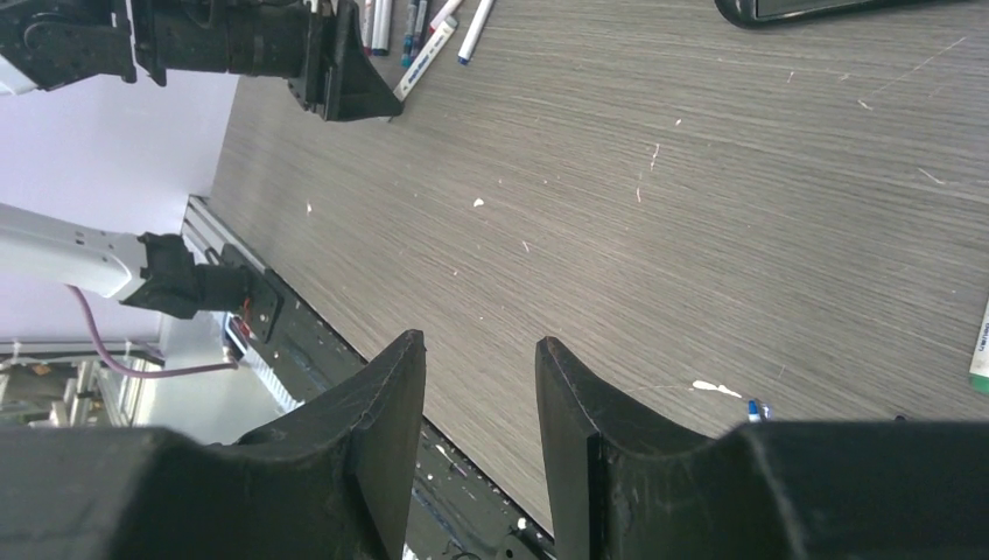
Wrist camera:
Measured from the camera, the white pen at (475,35) is 0.43 m away.
